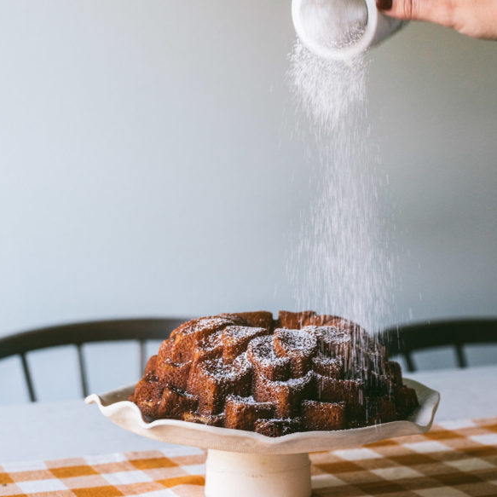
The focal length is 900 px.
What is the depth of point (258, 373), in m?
1.061
